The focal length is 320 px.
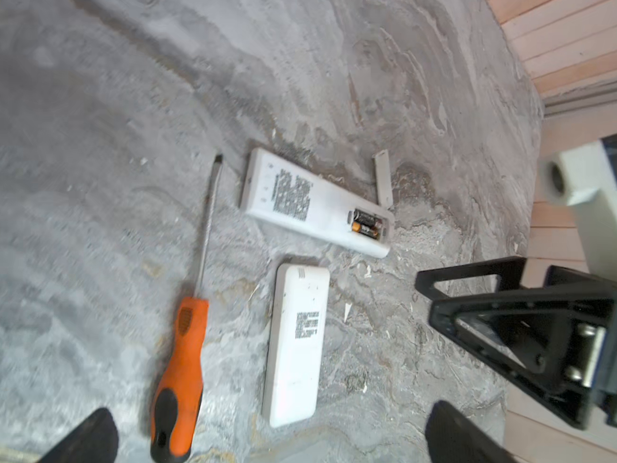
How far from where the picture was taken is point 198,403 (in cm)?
20.1

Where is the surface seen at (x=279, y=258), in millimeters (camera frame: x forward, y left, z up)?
(277, 28, -22)

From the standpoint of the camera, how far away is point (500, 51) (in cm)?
59.6

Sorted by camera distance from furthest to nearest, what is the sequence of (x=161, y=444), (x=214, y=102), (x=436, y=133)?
(x=436, y=133)
(x=214, y=102)
(x=161, y=444)

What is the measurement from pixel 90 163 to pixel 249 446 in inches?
9.37

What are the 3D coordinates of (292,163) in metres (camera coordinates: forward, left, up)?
(0.263, 0.015, 0.052)

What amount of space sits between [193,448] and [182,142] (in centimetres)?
21.2

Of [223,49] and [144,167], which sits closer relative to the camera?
[144,167]

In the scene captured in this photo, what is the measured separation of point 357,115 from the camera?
1.126 feet

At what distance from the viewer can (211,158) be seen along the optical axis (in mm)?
232

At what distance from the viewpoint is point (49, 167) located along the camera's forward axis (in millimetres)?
164

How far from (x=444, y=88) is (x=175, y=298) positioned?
0.439 m

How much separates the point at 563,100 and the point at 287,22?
77.2 centimetres

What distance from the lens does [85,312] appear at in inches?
6.94

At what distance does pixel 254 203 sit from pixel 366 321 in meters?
0.197

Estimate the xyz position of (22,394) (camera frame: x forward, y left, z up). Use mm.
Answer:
(155, 159, -85)

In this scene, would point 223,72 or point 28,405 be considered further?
point 223,72

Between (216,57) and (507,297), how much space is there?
23.8cm

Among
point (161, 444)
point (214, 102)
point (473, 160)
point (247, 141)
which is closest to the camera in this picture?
point (161, 444)

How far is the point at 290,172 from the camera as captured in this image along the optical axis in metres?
0.260

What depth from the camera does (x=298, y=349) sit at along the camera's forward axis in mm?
271

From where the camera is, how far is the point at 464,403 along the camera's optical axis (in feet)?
1.791

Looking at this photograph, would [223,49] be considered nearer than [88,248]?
No
